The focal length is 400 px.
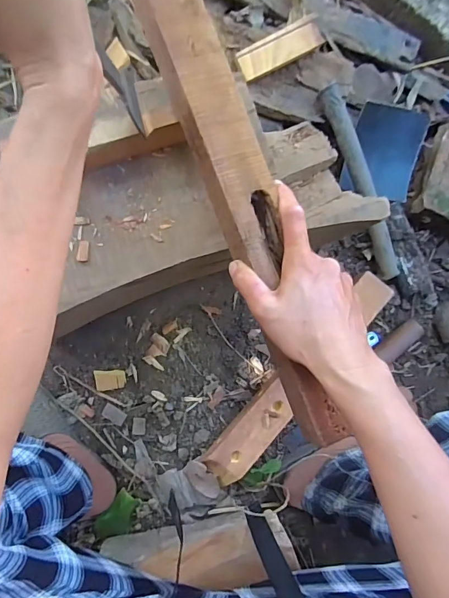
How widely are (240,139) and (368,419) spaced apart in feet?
0.793

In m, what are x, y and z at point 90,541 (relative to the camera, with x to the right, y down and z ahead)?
(-0.195, 0.351, 0.557)

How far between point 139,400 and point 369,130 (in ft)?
1.678

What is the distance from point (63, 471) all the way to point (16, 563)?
0.142m

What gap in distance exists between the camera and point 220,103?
34.3 cm

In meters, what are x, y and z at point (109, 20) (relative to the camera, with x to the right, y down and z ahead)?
(-0.160, -0.382, 0.551)

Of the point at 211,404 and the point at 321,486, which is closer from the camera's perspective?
the point at 321,486

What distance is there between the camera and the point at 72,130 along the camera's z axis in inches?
8.63

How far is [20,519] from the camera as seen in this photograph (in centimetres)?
36.5

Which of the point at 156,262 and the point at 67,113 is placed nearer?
the point at 67,113

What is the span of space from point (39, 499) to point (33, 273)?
0.300 m

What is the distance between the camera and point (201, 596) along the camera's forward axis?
390 millimetres

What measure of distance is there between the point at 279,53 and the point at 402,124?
0.200 metres

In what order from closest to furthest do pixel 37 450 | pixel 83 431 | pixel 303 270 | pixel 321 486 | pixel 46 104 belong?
pixel 46 104
pixel 303 270
pixel 37 450
pixel 321 486
pixel 83 431

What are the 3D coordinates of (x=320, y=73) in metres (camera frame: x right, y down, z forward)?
(0.129, -0.308, 0.573)

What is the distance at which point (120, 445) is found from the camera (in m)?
0.572

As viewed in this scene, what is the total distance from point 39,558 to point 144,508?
25.9 centimetres

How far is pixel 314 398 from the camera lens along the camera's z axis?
1.123 feet

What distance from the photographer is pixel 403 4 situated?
62.9cm

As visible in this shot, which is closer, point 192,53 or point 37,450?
point 192,53

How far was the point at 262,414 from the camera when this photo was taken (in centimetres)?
54.1

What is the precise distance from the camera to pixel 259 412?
21.32 inches

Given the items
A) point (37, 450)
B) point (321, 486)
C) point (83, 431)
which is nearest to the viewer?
point (37, 450)
